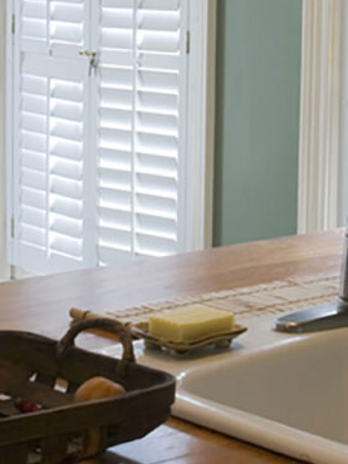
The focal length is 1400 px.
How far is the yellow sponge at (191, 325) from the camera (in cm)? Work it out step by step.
Edges: (147, 334), (233, 316)
Real size ≈ 10.4 cm
Size in pixels = √((233 - 147)² + (334 - 316)²) = 88 px
Depth = focal length × real size / size in pixels = 1400 × 10.4 / 88 = 165.5 cm
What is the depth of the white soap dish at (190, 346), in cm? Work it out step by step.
Edges: (131, 330), (246, 332)
Real size ≈ 13.5 cm
Size in pixels = √((246 - 131)² + (332 - 330)²) = 115 px
Depth = focal length × real size / size in pixels = 1400 × 13.5 / 115 = 164.3 cm
